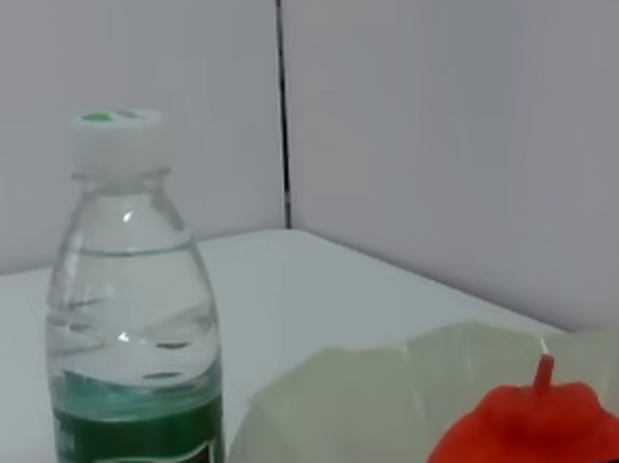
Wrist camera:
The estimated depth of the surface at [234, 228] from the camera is 1.00 meters.
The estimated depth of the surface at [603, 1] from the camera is 0.70 meters.
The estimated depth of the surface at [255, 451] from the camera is 0.46 meters.
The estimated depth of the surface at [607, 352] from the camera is 0.56 meters.
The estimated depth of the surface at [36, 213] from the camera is 0.92 meters.
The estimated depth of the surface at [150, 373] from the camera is 0.42 meters.
